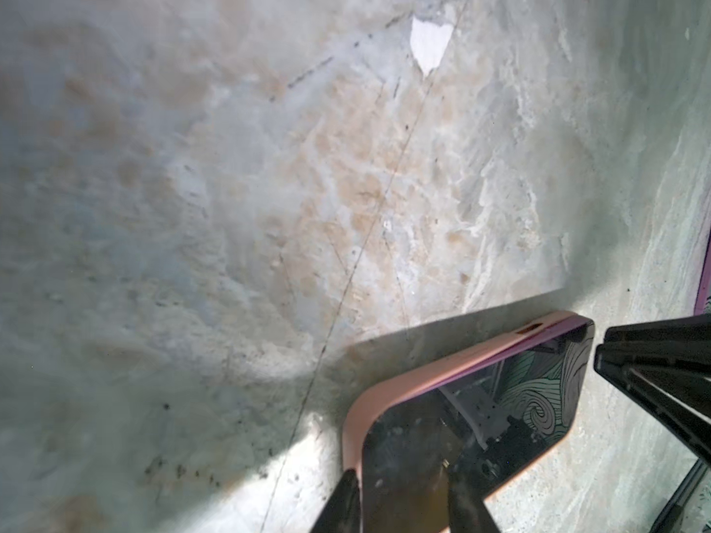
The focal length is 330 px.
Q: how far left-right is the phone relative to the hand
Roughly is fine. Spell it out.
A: One inch right
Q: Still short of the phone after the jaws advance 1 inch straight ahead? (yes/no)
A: Yes
